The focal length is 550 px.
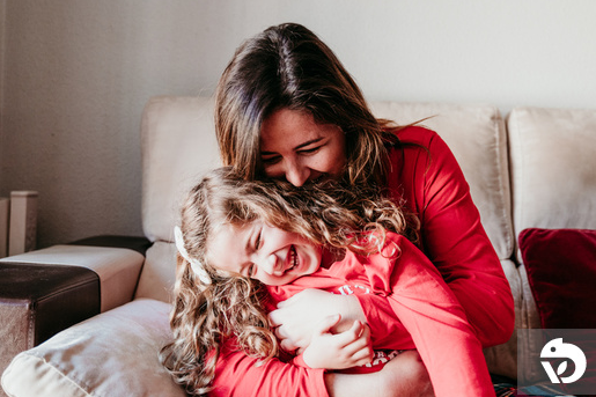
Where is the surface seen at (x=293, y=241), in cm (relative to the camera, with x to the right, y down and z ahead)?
(-1, 8, 102)

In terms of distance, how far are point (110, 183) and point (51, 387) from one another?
1147mm

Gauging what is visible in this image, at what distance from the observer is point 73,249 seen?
5.21ft

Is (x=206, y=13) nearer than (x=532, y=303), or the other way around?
(x=532, y=303)

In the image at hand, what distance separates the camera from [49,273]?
1264mm

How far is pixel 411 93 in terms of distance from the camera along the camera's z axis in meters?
1.89

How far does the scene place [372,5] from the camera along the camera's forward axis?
1.88m

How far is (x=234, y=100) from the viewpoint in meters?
1.01

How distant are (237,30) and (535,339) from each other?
1.36 meters

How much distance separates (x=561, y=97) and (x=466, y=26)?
16.2 inches

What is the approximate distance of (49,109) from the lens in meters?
2.00

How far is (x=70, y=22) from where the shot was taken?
77.5 inches

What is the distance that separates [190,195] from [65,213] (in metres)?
1.07

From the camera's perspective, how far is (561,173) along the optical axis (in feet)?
5.10

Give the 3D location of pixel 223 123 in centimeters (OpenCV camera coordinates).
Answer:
(-14, -14, 105)

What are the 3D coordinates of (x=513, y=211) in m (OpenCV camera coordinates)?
(0.66, 0.04, 1.65)

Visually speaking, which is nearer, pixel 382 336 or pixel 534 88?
pixel 382 336

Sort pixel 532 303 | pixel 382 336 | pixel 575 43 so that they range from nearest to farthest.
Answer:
1. pixel 382 336
2. pixel 532 303
3. pixel 575 43

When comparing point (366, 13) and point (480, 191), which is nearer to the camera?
point (480, 191)

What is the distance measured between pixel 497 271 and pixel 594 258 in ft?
1.41

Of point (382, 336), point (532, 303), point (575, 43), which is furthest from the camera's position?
point (575, 43)

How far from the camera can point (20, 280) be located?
1.19 m

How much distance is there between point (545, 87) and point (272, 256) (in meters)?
1.33
